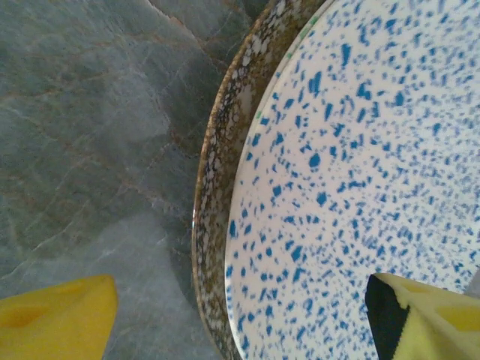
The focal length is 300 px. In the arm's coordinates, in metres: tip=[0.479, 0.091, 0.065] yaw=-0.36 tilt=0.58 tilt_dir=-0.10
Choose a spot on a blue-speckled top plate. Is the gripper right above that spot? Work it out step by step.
Blue-speckled top plate: pixel (360, 150)
Spot straight below the gripper: (205, 253)
Offset right in the picture ≈ 0.079 m
Offset up in the picture ≈ 0.031 m
Picture right, in the arm's axes = (cos(yaw), sin(yaw)) = (cos(-0.36), sin(-0.36)) = (0.936, -0.352)
Picture up, in the arm's axes = (-sin(yaw), cos(yaw)) = (0.352, 0.936)
Move = offset right · picture right + offset up · picture up = 0.079 · (0.936, -0.352) + 0.031 · (0.352, 0.936) = (0.085, 0.001) m
Goal = tip + move = (0.479, 0.091) + (0.085, 0.001) = (0.564, 0.092) m
Length of the move = √(0.085² + 0.001²) = 0.085 m
Lined up (within 0.02 m)? 0.085 ≥ 0.02, so no
